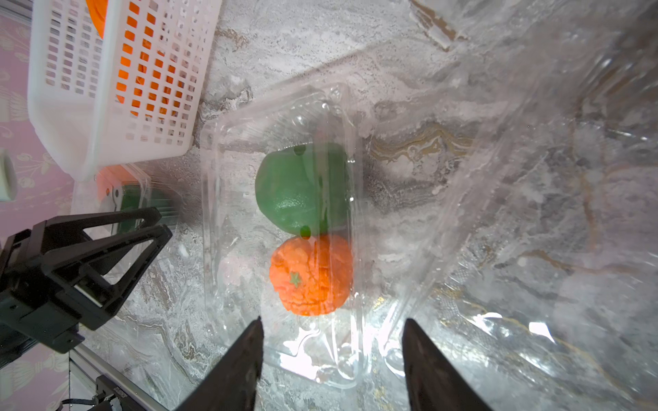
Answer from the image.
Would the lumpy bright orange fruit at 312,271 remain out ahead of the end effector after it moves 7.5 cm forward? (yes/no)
no

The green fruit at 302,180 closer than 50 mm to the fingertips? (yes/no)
no

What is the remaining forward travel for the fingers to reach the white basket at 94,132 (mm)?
137 mm

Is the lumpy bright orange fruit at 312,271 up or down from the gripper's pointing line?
down

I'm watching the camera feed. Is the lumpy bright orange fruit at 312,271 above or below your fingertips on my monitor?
above

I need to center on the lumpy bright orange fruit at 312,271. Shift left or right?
left

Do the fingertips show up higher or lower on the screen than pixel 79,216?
lower

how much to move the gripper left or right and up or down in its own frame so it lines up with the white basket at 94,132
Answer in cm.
left: 20.2 cm, up: 4.9 cm

